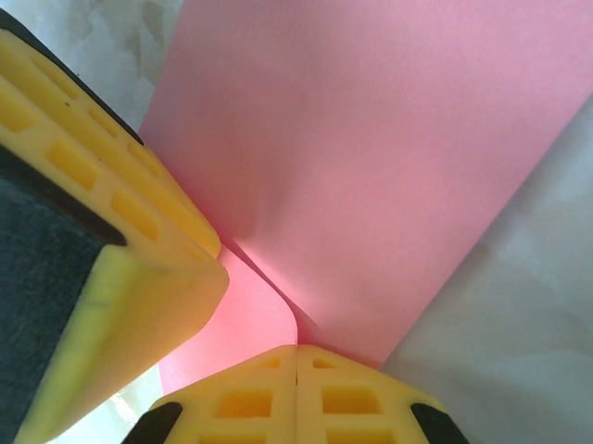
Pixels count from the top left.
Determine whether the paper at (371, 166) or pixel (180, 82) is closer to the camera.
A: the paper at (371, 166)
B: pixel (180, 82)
A
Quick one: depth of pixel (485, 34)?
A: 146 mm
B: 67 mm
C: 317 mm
B
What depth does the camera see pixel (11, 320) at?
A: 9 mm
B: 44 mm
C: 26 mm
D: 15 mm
B
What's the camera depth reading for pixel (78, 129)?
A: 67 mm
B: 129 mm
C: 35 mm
A
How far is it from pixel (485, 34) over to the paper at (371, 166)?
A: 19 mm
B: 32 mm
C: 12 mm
B
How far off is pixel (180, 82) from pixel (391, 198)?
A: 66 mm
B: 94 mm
A
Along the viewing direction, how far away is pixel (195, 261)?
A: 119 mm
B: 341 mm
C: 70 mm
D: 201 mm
C
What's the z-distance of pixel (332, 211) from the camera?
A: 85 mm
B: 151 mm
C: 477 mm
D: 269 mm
A
